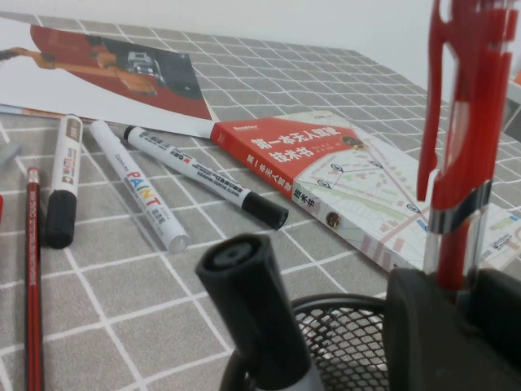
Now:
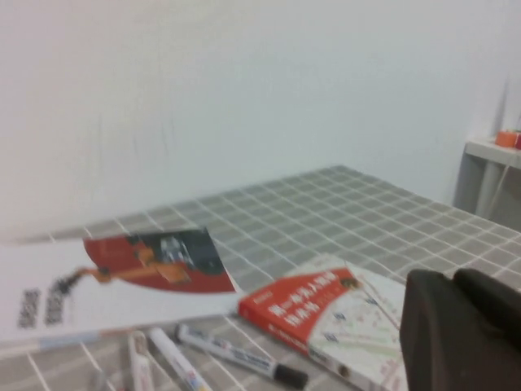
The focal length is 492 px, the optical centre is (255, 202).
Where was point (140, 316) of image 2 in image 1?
[83, 109]
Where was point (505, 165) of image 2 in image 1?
[519, 105]
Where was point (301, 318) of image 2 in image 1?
[290, 158]
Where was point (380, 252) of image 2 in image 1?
[388, 131]
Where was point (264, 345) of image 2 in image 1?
[236, 176]
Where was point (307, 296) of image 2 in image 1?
[300, 140]
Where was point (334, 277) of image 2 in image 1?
[336, 133]
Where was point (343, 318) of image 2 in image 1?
[340, 171]
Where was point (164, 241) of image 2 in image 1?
[132, 53]
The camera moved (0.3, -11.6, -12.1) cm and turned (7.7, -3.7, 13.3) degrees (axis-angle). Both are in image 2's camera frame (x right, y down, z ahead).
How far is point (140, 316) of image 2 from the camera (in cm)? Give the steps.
Same point in image 1: (83, 109)
Lens distortion: small
With the camera's turn undone = (83, 109) rotated by (-7.7, 3.7, -13.3) degrees = (111, 214)
Shift in y = 214 - 316 = -102 px
Pixels from centre = 214 - 202 = 12 px
Depth = (focal length * move down - pixels from centre * move ahead) / shift = (492 * (-11.6) - 12 * (-12.1)) / (-102) = (-5707.2 - (-145.2)) / (-102) = -5562 / (-102) = 54.5 cm
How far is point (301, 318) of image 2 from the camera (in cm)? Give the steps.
Same point in image 1: (290, 158)
Lens distortion: small
With the camera's turn undone = (290, 158) rotated by (-7.7, 3.7, -13.3) degrees = (318, 213)
Shift in y = 213 - 318 = -105 px
Pixels from centre = 213 - 202 = 11 px
Depth = (focal length * move down - pixels from centre * move ahead) / shift = (492 * (-11.6) - 11 * (-12.1)) / (-105) = (-5707.2 - (-133.1)) / (-105) = -5574.1 / (-105) = 53.1 cm
